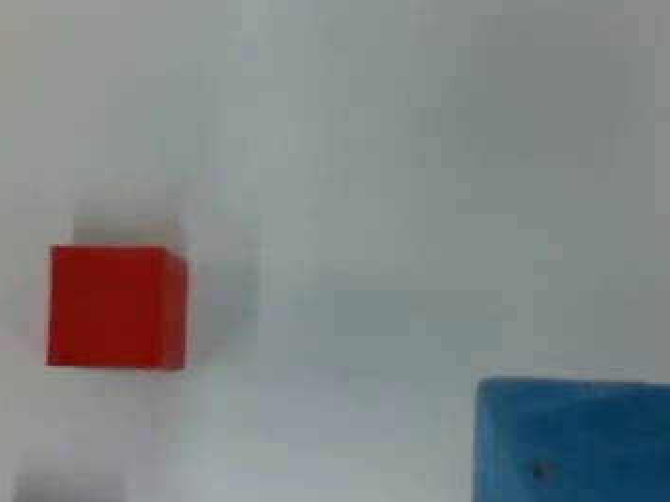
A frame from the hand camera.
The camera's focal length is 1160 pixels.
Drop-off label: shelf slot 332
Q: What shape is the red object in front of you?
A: The red object is a cube.
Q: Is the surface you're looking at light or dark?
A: Light
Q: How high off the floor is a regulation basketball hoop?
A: 10 feet (about 3.05 m)
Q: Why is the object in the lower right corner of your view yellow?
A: The object in the lower right corner is actually blue, not yellow.
Q: how far away is the small red cube seen at x=119, y=306 from the camera in this shot
Report lengths in meters. Tell me briefly.
A: Around 0.291 meters.
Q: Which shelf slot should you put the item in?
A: Slot 332
